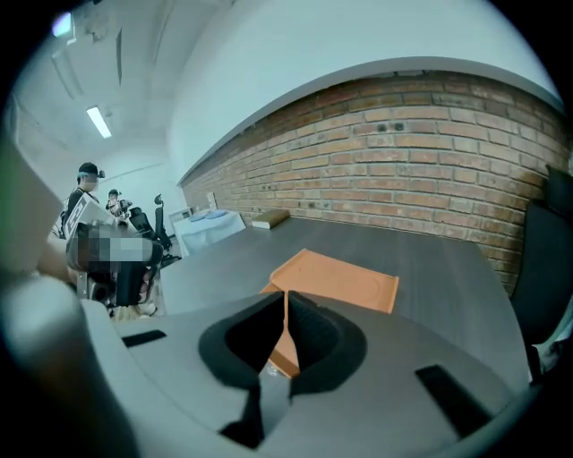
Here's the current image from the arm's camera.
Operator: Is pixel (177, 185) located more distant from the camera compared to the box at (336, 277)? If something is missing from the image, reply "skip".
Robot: Yes
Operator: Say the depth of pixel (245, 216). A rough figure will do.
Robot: Approx. 125 cm
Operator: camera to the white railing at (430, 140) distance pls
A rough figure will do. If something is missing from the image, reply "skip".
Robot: skip
